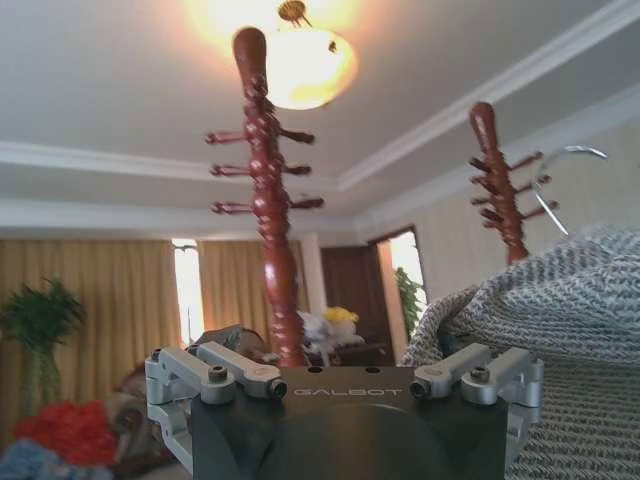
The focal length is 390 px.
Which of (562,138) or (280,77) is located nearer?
(280,77)

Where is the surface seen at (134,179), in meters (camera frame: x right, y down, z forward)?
(-1.561, -0.546, 3.373)

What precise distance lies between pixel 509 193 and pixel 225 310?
158.46 inches

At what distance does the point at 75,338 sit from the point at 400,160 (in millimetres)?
3641

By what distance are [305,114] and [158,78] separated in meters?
1.08

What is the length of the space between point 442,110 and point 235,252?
3.06 m

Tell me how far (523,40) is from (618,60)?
70.4cm

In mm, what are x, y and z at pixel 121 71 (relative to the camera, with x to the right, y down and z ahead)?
(-1105, -977, 2219)

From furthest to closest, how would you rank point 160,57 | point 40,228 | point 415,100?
point 40,228 > point 415,100 > point 160,57

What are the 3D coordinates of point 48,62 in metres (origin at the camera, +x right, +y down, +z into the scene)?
(-1.427, -0.964, 2.079)

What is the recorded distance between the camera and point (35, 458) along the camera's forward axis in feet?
9.55

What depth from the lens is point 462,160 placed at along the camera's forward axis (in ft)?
13.03

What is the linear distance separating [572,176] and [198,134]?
10.265ft

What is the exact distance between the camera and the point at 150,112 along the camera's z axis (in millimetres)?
2652

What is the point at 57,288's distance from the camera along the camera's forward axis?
12.340 feet

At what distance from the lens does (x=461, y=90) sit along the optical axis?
9.614 feet

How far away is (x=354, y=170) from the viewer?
420.6cm

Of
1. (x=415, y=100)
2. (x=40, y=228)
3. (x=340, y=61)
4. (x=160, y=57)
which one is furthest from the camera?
(x=40, y=228)

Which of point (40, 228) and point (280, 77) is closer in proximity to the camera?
point (280, 77)

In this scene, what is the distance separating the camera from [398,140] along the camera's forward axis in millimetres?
3637

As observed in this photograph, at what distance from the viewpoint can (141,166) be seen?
3.27 metres

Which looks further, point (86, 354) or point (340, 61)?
point (86, 354)

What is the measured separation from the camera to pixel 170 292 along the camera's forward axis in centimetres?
450.8
